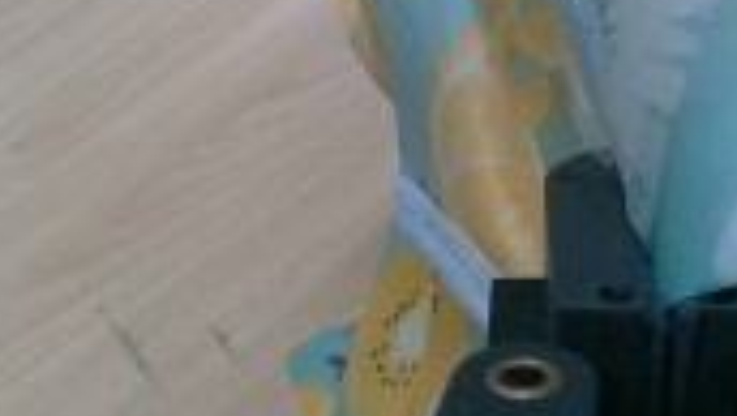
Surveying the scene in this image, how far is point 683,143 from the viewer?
0.296 feet

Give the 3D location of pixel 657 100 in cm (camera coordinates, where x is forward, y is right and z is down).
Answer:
(9.3, 3.0, -1.1)

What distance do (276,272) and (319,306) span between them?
1.9cm

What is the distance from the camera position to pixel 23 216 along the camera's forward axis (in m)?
0.323

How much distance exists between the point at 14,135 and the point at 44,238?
0.165ft

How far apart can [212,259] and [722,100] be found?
221 mm

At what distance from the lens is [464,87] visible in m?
0.135

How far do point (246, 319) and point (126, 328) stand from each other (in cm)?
3.6

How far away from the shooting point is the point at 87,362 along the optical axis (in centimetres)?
28.4

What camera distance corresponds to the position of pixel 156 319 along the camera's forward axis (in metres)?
0.286

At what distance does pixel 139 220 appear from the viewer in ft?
1.014

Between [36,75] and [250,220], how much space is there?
4.68 inches

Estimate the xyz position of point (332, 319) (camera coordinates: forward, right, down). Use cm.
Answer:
(26.9, -0.9, 3.1)

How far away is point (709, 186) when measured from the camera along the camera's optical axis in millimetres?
87

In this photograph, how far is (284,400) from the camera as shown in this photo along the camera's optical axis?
0.849 feet

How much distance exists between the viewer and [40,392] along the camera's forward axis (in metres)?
0.283

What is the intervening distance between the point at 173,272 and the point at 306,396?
6.5 centimetres

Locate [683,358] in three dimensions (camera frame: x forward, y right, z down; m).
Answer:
(0.079, 0.028, 0.013)
